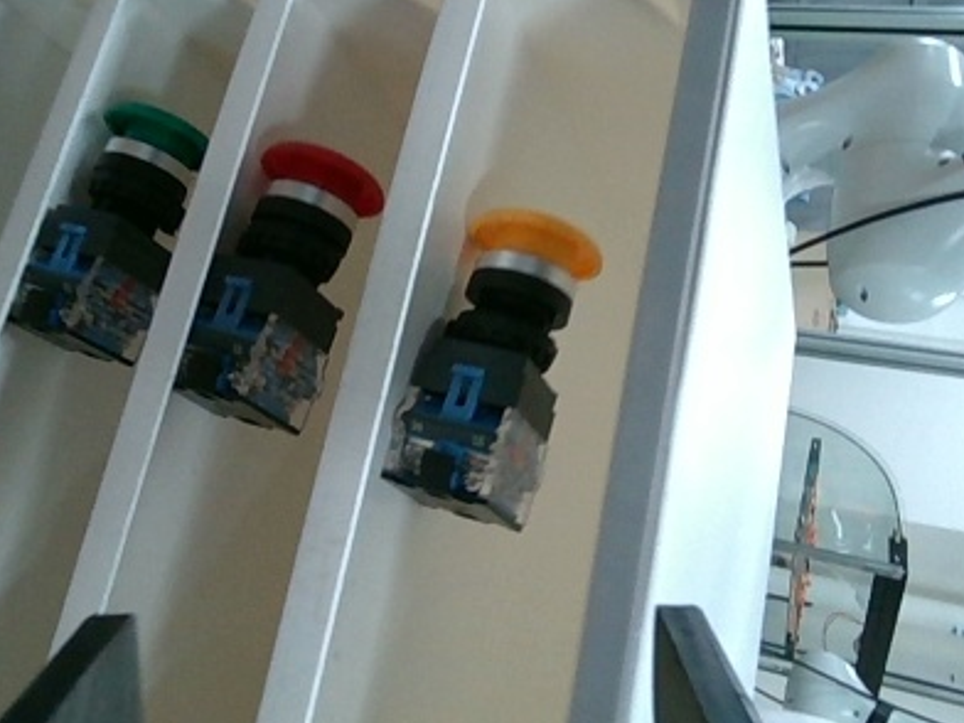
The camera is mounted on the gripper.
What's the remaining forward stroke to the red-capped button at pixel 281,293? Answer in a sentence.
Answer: The forward distance from the fingertips along the tool axis to the red-capped button at pixel 281,293 is 9.3 cm.
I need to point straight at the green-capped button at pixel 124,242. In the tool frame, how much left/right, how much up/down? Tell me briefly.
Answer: Move 9.1 cm left and 6.2 cm up.
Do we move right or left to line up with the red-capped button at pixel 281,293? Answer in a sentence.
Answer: In the photo, the red-capped button at pixel 281,293 is found to the left of the gripper.
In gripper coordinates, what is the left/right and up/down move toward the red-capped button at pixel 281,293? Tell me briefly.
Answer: Shift 3.7 cm left and 5.0 cm up.
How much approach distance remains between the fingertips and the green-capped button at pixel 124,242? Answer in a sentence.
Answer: In the pointing direction, the distance still to close between the jaws and the green-capped button at pixel 124,242 is 12.7 cm.
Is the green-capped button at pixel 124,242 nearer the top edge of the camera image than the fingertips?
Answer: Yes.
